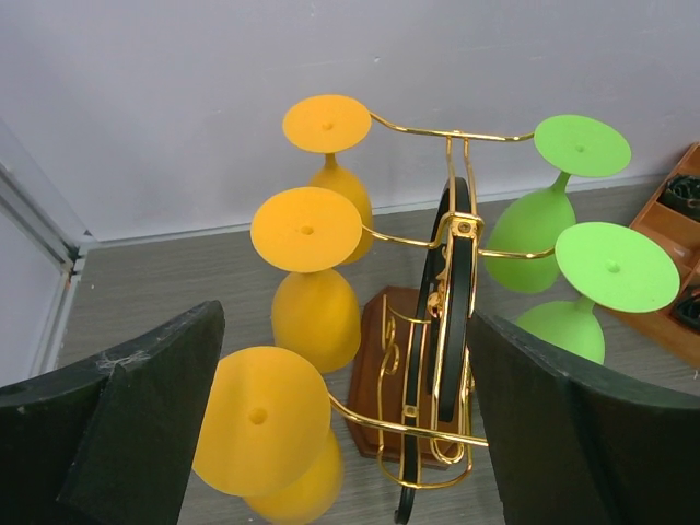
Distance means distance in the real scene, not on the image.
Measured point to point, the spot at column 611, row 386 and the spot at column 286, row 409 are 0.169 metres apart.
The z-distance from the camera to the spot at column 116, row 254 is 0.632 metres.
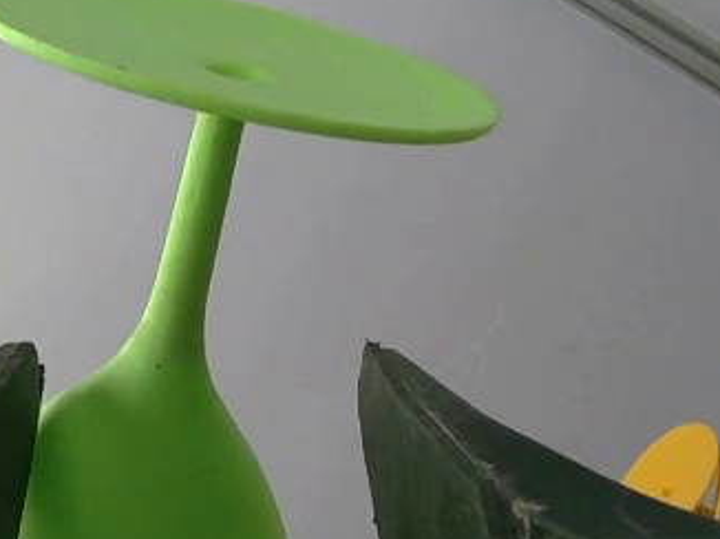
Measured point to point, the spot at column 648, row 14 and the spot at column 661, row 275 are 0.242 metres apart.
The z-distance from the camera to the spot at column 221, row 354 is 0.810 metres.
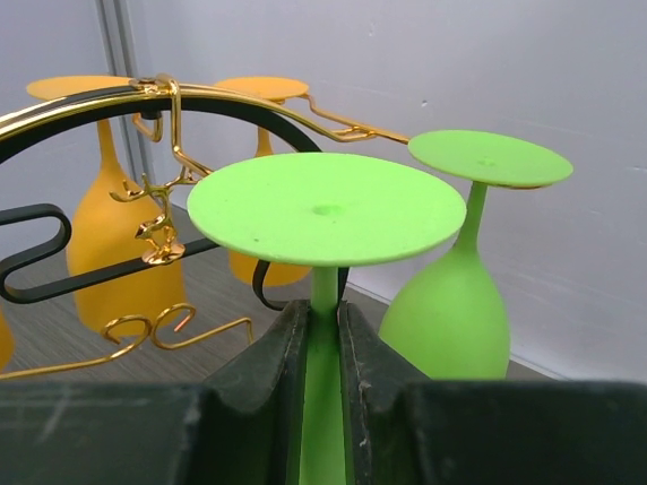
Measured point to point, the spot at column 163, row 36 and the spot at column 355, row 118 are 0.327 metres apart.
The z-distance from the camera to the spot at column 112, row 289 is 0.303 metres.
